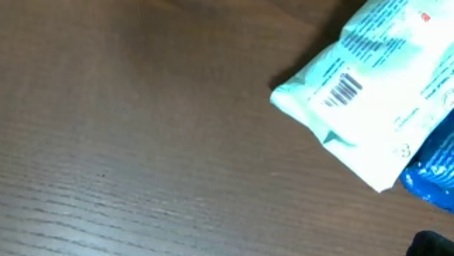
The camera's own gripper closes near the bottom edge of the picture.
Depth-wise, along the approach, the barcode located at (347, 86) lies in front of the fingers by 15 centimeters.
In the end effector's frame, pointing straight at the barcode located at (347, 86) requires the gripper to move down.
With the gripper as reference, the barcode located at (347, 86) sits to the right.
